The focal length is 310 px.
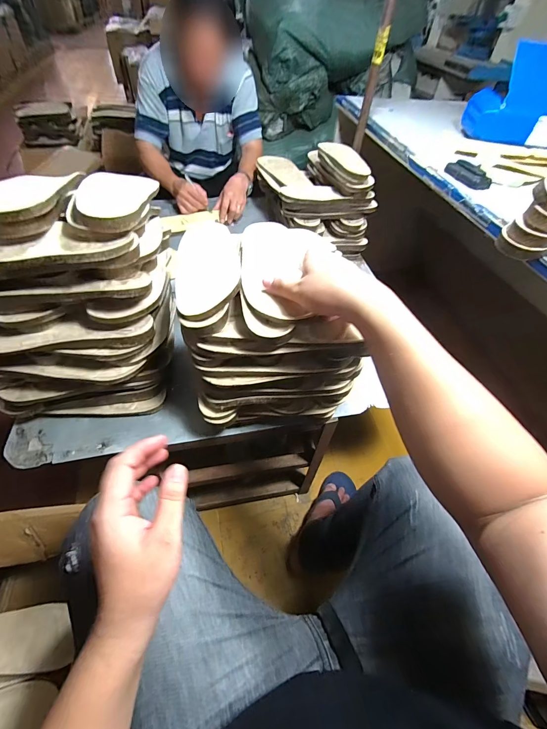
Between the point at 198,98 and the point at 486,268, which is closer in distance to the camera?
the point at 198,98

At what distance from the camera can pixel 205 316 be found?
42.7 centimetres

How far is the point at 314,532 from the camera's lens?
2.383 ft

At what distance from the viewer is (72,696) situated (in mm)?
249

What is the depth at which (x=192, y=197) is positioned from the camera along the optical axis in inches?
41.86

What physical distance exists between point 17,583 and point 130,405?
63.6 cm

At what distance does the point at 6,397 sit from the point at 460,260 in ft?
5.53

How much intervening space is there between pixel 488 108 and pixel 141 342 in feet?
3.42

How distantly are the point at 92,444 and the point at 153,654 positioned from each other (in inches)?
13.61

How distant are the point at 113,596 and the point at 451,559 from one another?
16.79 inches

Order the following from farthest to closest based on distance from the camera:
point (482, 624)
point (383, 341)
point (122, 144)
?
1. point (122, 144)
2. point (482, 624)
3. point (383, 341)

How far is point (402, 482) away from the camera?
1.745ft

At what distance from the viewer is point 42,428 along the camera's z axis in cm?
59.0

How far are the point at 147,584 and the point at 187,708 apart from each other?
198mm

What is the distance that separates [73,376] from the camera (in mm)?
492

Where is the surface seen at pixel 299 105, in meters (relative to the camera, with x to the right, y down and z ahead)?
(0.130, -1.299, 1.558)

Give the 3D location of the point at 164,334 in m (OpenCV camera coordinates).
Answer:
(-0.195, -0.054, 0.557)

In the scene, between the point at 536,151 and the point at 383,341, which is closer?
the point at 383,341

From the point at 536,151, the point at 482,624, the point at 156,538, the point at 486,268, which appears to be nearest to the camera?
the point at 156,538

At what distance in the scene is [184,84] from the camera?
1.09m

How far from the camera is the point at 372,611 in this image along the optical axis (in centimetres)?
43.4

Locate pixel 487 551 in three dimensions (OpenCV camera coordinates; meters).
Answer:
(0.199, 0.174, 0.289)

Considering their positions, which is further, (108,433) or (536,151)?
(536,151)
